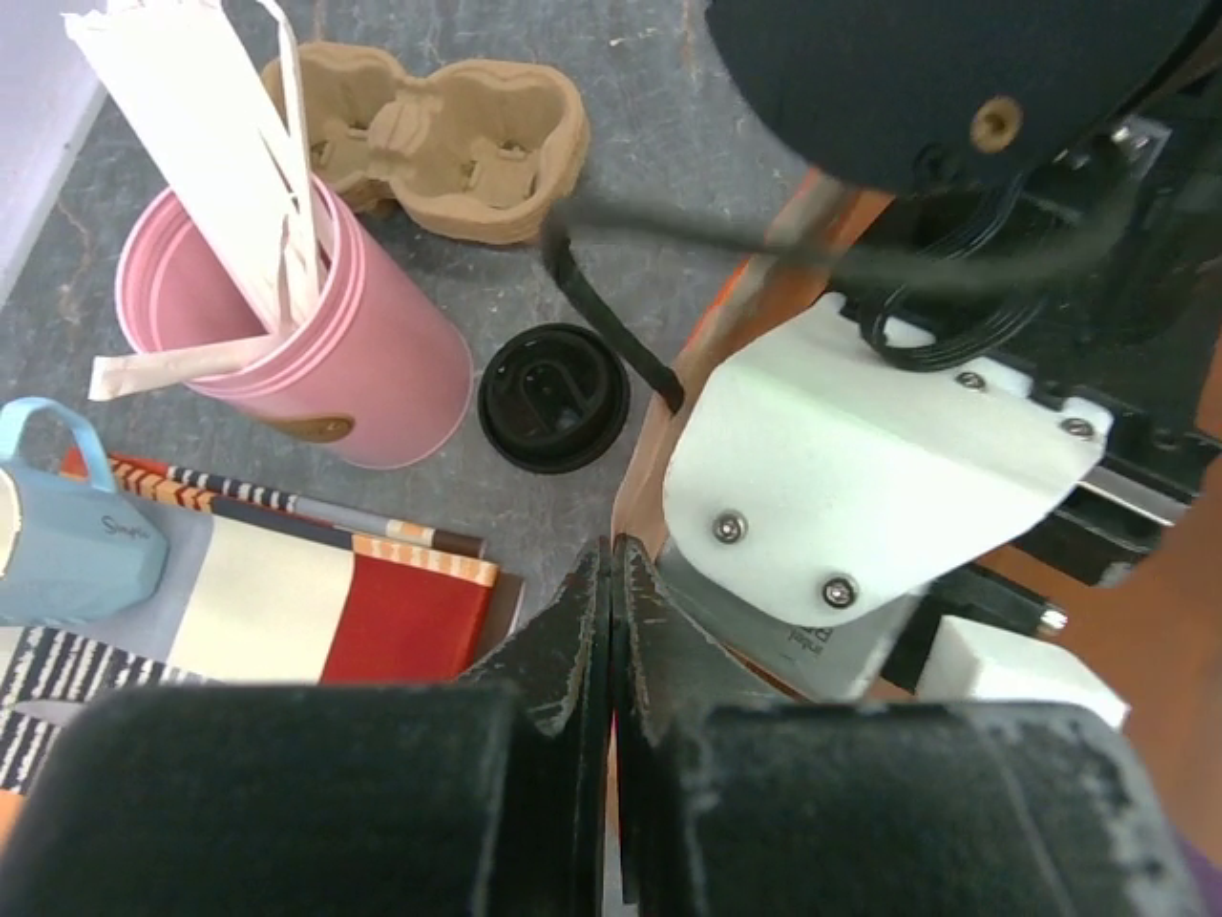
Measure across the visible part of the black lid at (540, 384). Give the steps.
Real span ≈ 8.3 cm
Endpoints: (507, 346), (600, 454)
Span in the image = √((600 − 507)² + (454 − 346)²) = 143 px
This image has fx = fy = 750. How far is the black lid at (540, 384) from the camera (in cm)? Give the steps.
Depth = focal length × real span / span in the image = 750 × 8.3 / 143 = 43.5 cm
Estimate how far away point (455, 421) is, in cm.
44.0
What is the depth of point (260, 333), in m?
0.394
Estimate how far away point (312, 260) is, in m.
0.331
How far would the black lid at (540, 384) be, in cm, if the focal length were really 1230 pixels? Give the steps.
Depth = focal length × real span / span in the image = 1230 × 8.3 / 143 = 71.4 cm
